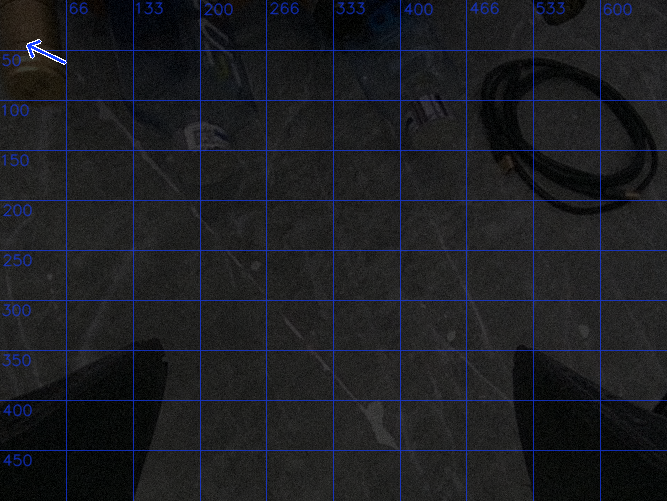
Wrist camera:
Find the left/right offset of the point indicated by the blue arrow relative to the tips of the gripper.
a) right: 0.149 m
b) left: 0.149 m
b) left: 0.149 m
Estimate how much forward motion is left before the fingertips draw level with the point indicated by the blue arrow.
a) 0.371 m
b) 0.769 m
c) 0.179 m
c) 0.179 m
